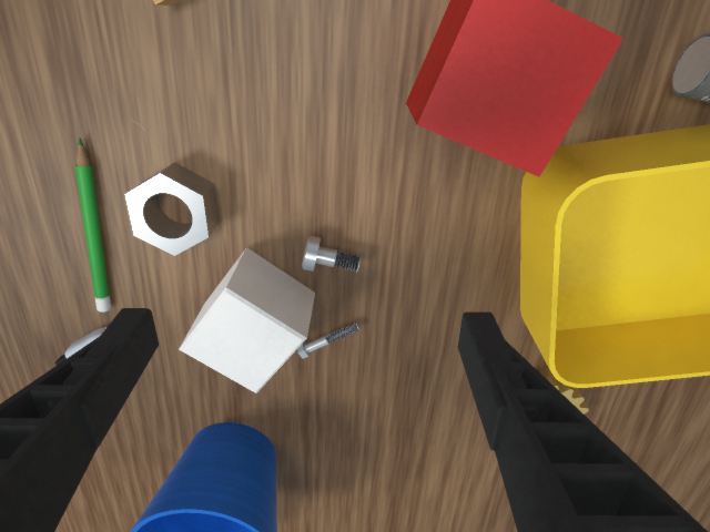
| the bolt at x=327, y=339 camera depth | 287 millimeters. |
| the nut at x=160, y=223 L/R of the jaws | Left. |
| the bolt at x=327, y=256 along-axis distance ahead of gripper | 128 millimeters. |
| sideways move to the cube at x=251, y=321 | 39 millimeters to the left. |
